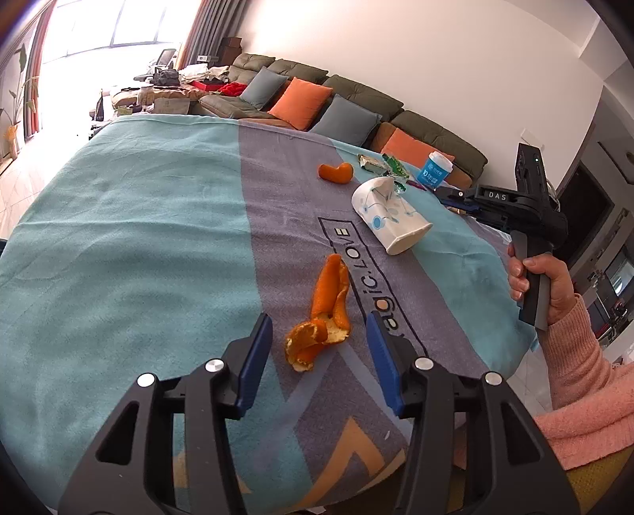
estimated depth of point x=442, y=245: 0.29 m.
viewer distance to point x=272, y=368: 0.11 m.
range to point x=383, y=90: 1.59 m.
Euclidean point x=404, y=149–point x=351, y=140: 0.36 m.
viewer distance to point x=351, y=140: 1.49 m.
